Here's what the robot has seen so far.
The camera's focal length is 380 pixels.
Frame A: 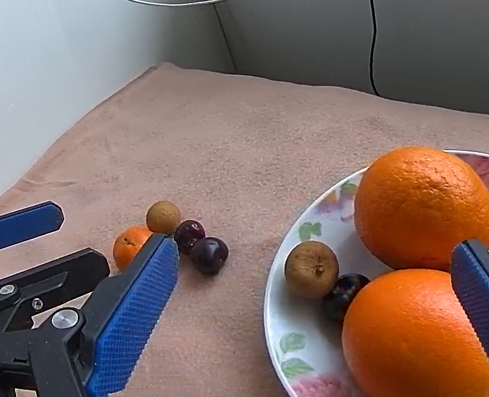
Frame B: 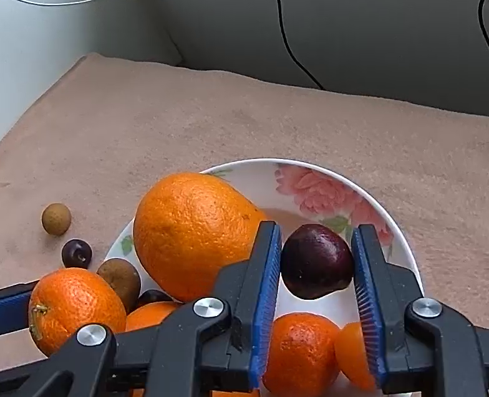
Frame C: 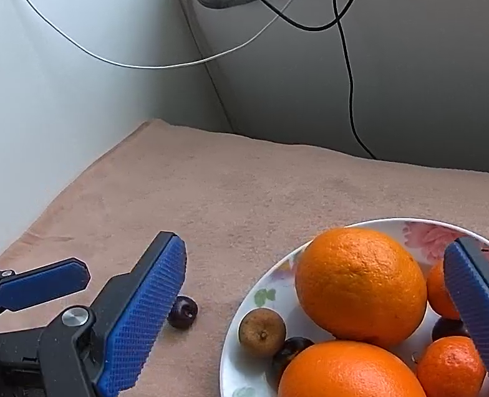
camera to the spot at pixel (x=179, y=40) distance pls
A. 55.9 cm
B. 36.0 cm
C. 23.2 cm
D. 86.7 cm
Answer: A
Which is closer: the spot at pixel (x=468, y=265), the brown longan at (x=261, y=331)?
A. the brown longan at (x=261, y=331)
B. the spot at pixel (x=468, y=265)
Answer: B
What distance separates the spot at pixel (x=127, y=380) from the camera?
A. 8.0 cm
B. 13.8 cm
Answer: A
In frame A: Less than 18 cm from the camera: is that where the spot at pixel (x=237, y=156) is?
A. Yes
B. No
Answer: B
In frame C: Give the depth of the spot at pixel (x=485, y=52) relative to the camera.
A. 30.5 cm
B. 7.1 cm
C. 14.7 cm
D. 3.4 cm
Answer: A
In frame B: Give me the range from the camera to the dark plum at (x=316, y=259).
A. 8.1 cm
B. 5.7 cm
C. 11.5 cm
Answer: C
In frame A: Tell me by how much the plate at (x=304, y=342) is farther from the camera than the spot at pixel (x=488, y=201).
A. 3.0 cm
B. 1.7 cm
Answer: A
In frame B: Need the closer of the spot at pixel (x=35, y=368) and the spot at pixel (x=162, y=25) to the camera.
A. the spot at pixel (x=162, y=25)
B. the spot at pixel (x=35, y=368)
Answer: B
